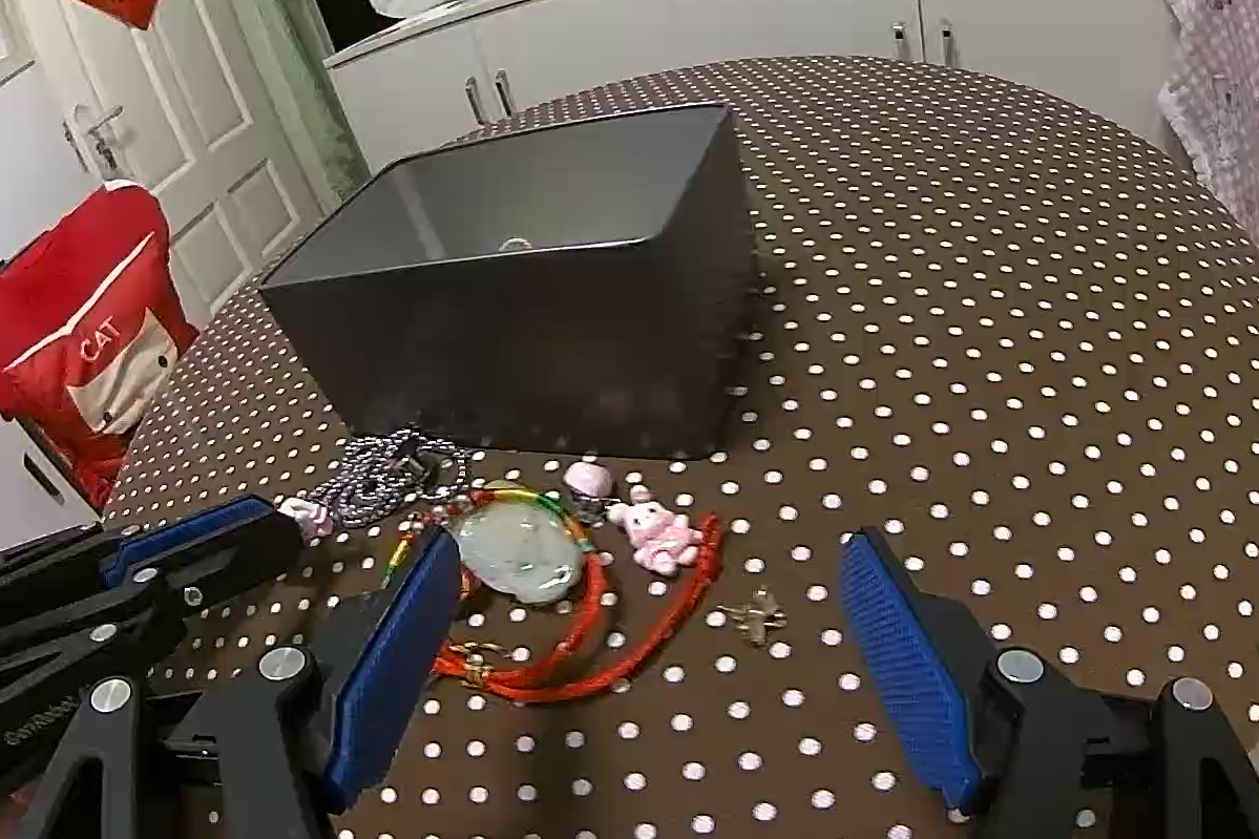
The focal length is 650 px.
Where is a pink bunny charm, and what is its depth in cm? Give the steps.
Pixel: (661, 532)
Edges: (639, 501), (681, 568)
Span in pixels = √((681 − 639)² + (568 − 501)²) = 79 px
Actual span ≈ 2.0 cm
Distance from the camera = focal length × actual span ÷ span in pixels = 650 × 2.0 ÷ 79 = 16.5 cm
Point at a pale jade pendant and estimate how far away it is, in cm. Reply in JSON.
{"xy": [518, 553], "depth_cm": 15.6}
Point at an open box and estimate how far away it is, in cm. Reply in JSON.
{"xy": [533, 327], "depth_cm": 15.8}
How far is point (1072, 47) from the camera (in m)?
0.710
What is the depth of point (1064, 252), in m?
0.201
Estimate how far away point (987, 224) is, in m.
0.226
